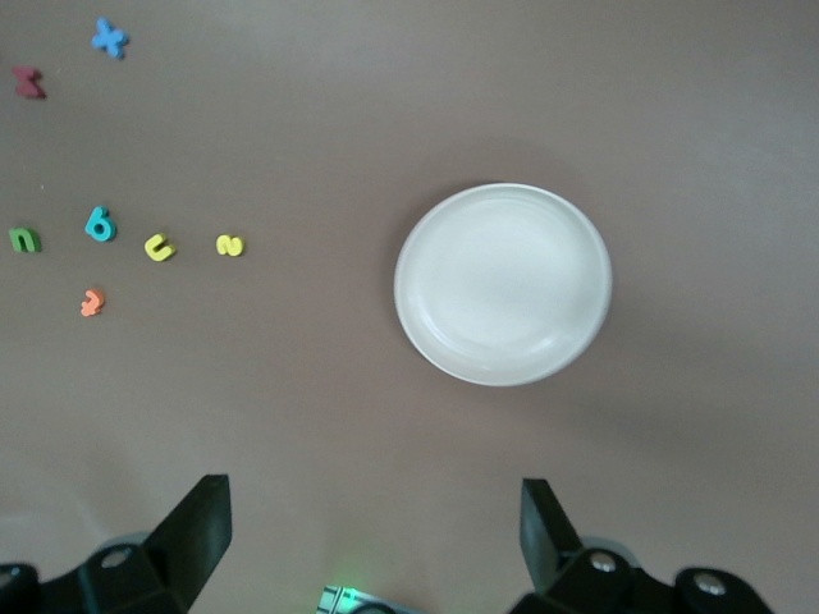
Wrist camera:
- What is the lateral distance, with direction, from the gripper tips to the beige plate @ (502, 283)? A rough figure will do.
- right: 0.10 m
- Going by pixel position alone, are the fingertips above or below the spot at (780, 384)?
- below
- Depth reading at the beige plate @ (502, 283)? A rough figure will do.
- 0.48 m
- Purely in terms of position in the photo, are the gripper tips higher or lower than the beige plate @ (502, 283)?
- lower
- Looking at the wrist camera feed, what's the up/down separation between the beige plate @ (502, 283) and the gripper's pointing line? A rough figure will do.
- up: 0.05 m
